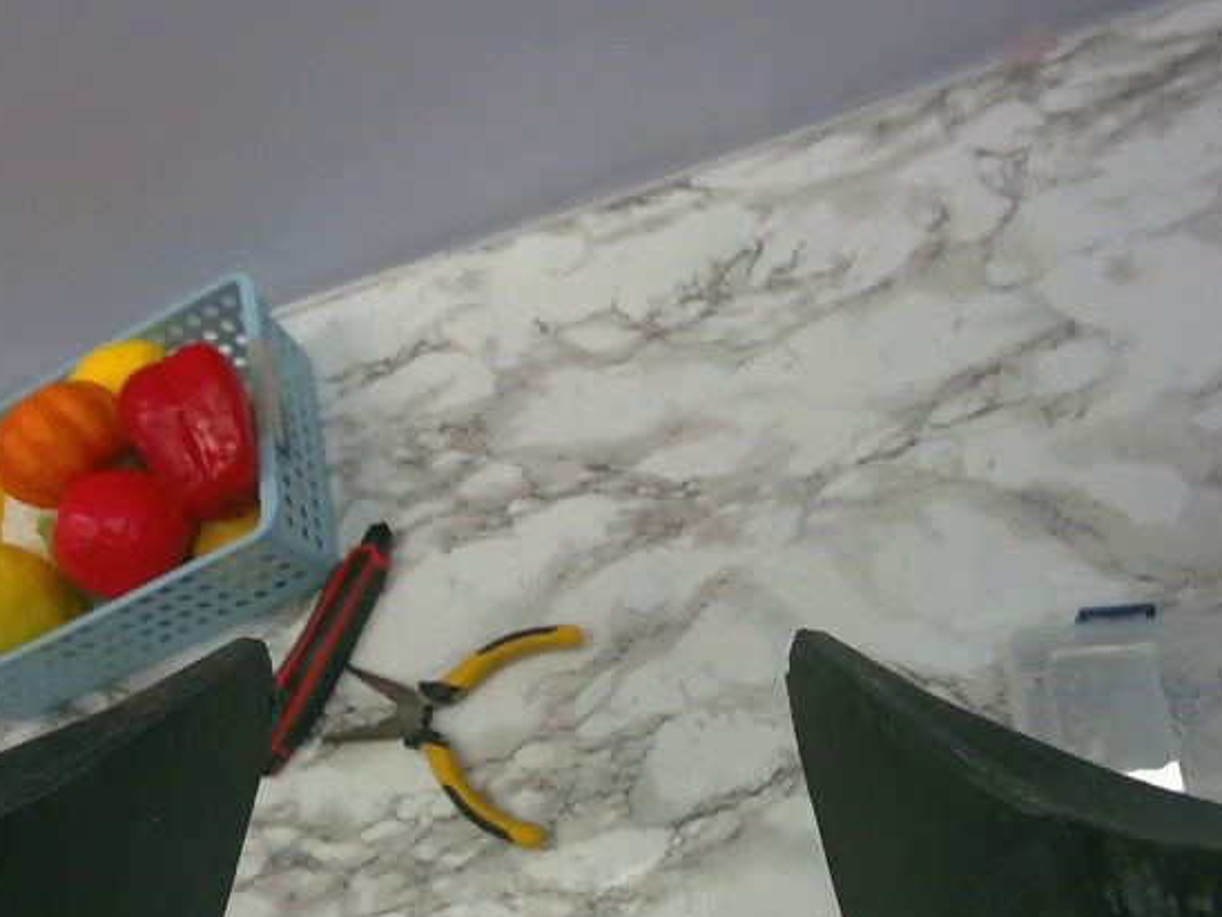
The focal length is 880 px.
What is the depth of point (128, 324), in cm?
68.6
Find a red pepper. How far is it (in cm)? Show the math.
Location: (188, 422)
Endpoints: (160, 362), (240, 513)
Size in pixels = sqrt((240 - 160)^2 + (513 - 362)^2) = 171 px
Physical size ≈ 9.4 cm
Distance = focal length * physical size / size in pixels = 880 * 9.4 / 171 = 48.4 cm
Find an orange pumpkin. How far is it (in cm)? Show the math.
Location: (59, 433)
Endpoints: (1, 483), (110, 395)
Size in pixels = sqrt((110 - 1)^2 + (483 - 395)^2) = 140 px
Physical size ≈ 7.8 cm
Distance = focal length * physical size / size in pixels = 880 * 7.8 / 140 = 49.0 cm
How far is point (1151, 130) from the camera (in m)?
0.462
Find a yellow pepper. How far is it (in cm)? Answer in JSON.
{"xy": [1, 592], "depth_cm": 48.5}
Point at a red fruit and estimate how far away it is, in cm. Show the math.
Location: (123, 529)
Endpoints: (63, 569), (168, 492)
Size in pixels = sqrt((168 - 63)^2 + (569 - 492)^2) = 130 px
Physical size ≈ 7.2 cm
Distance = focal length * physical size / size in pixels = 880 * 7.2 / 130 = 48.7 cm
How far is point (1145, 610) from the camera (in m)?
0.343
